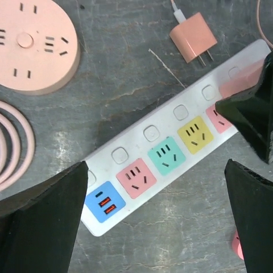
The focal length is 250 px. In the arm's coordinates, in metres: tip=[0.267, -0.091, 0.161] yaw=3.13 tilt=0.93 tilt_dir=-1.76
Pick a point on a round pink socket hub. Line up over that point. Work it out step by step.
Round pink socket hub: at (23, 43)
Spot straight below the gripper: (132, 157)
Error right in the image ~ -0.109 m
Error up in the image ~ 0.115 m
Image right, in the arm's axes = (cos(yaw), sin(yaw)) = (cos(3.13), sin(3.13)) = (-1.000, 0.012)
Image up, in the arm's axes = (-sin(yaw), cos(yaw)) = (-0.012, -1.000)
Move = error right * image right + error up * image up = -0.109 * (-1.000, 0.012) + 0.115 * (-0.012, -1.000) = (0.108, -0.116) m
Target = tip + move = (0.267, -0.091) + (0.108, -0.116) = (0.375, -0.207) m
Length of the move = sqrt(0.108**2 + (-0.116)**2) = 0.158 m
Already lined up (within 0.02 m)? 0.158 >= 0.02, so no
